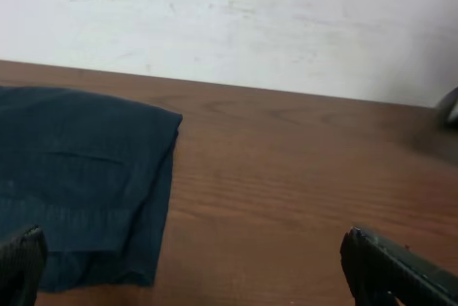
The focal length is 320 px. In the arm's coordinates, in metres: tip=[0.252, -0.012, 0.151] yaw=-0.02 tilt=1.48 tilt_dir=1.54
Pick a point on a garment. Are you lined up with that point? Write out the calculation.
Garment: pixel (10, 158)
Spot straight below the gripper: below the picture
Error right in the picture: about -0.160 m
Error up in the picture: about 0.174 m
Picture right, in the arm's axes = (cos(yaw), sin(yaw)) = (cos(-0.02), sin(-0.02)) = (1.000, -0.020)
Picture up, in the arm's axes = (-sin(yaw), cos(yaw)) = (0.020, 1.000)
Move = error right * picture right + error up * picture up = -0.160 * (1.000, -0.020) + 0.174 * (0.020, 1.000) = (-0.157, 0.177) m
Target = tip + move = (0.252, -0.012) + (-0.157, 0.177) = (0.095, 0.165) m
Length of the move = sqrt((-0.157)^2 + 0.177^2) = 0.237 m
Lined up (within 0.02 m)? 0.237 >= 0.02, so no
